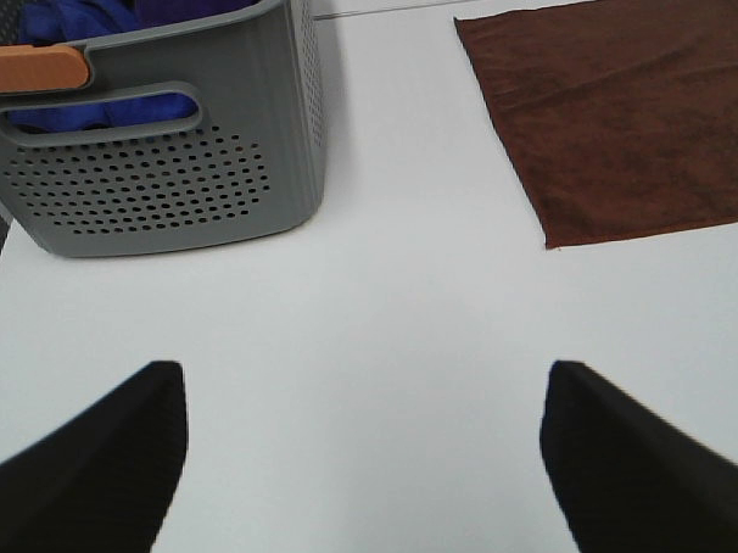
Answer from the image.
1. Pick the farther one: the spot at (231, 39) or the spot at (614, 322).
the spot at (614, 322)
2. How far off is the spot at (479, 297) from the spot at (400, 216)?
about 99 mm
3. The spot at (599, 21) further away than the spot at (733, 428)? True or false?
true
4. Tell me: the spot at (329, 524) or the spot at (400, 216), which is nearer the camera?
the spot at (329, 524)
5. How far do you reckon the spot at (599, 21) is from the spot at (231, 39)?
about 457 mm
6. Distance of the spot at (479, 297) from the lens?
about 436 mm
